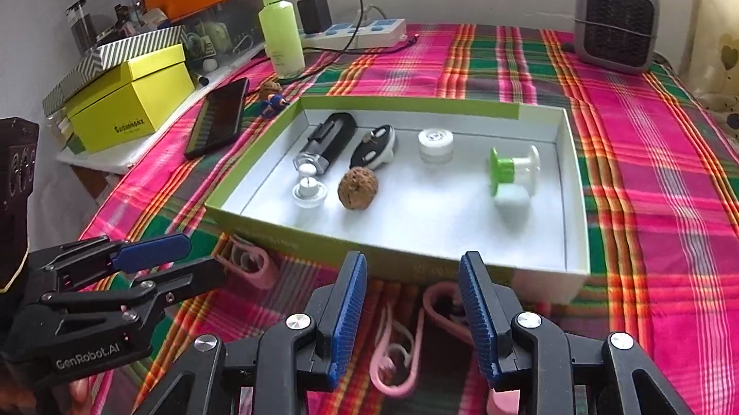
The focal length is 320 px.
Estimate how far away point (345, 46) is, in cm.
45.9
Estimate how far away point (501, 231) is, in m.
0.192
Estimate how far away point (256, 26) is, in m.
0.588
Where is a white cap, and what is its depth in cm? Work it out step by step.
Pixel: (436, 144)
Opposite edges: (418, 145), (453, 145)
Size in the image = 453 - 418 = 35 px
Actual size ≈ 2.6 cm
Depth = focal length · actual size / size in the image = 320 · 2.6 / 35 = 23.8 cm
